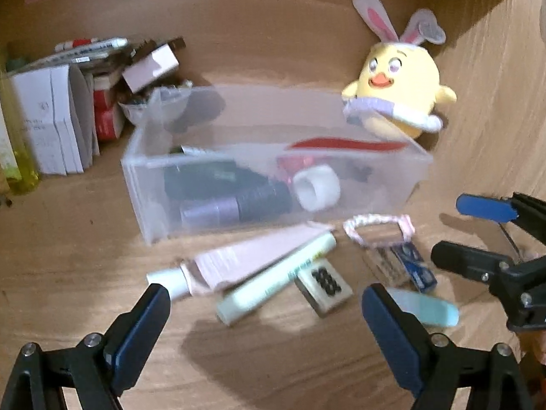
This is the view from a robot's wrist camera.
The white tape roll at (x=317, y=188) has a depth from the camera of 7.8 in.
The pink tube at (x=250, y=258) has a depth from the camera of 7.0 in.
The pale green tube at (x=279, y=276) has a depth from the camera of 6.6 in.
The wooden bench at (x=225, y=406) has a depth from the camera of 4.4 in.
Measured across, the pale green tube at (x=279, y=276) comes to 0.7 in.
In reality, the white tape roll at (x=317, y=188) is 1.5 in wide.
